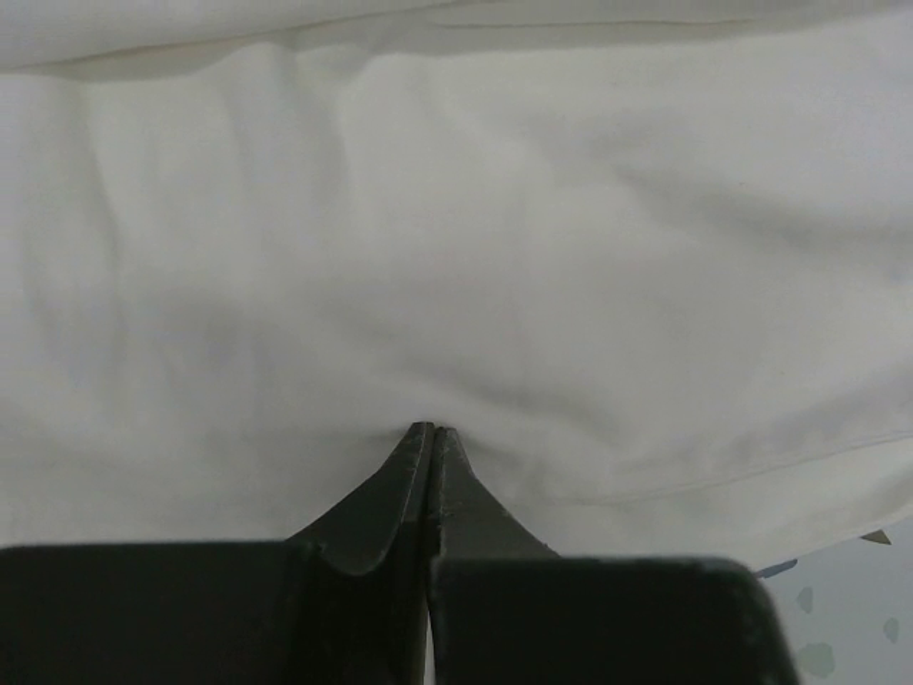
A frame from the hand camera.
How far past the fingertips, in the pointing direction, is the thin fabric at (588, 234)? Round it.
About 4 centimetres along the axis.
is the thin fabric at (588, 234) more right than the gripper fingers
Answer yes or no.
Yes.
